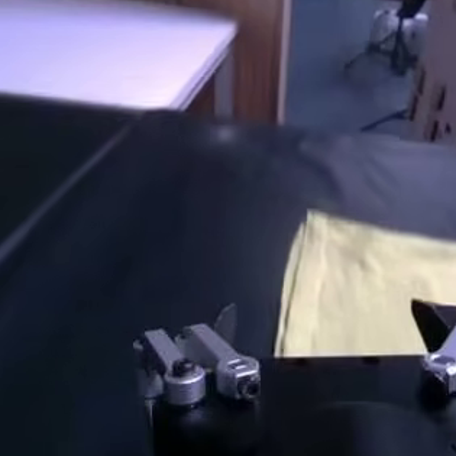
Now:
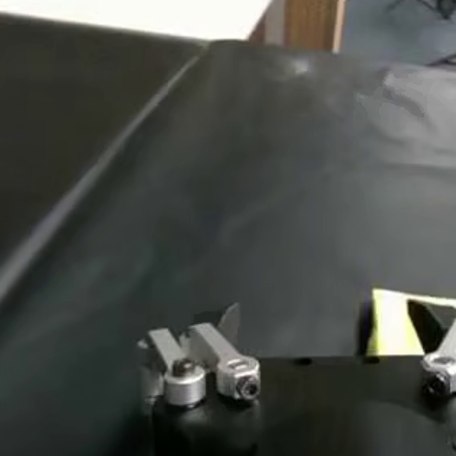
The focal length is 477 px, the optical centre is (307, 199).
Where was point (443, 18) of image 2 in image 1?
[398, 74]
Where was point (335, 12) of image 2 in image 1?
[277, 77]
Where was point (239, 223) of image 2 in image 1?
[144, 284]
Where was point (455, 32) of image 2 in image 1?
[407, 88]
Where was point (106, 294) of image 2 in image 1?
[9, 354]
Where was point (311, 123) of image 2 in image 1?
[226, 189]
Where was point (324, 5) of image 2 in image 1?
[267, 71]
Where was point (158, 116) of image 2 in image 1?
[83, 185]
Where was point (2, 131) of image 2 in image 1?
out of view
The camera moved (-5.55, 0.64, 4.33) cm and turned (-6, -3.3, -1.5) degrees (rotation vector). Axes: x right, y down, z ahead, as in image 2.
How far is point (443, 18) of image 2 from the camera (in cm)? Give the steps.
In image 1: (398, 74)
Lens distortion: small
With the camera's turn undone = (398, 74) rotated by (6, 3.3, 1.5) degrees = (435, 20)
Disparity in x = 435 - 443 = -8 px, too small to triangulate
Estimated depth ≈ 315.8 cm
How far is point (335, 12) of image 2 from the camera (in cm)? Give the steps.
In image 1: (277, 77)
Lens distortion: small
With the camera's turn undone = (277, 77) rotated by (6, 3.3, 1.5) degrees = (308, 22)
Disparity in x = 308 - 335 = -27 px
Pixels from centre = 308 - 307 = 1 px
Depth = (focal length · move right - pixels from centre · move ahead) / disparity = (477 · (-5.55) - 1 · 4.33) / (-27) = (-2647.35 - 4.33) / (-27) = -2651.68 / (-27) = 98.2 cm
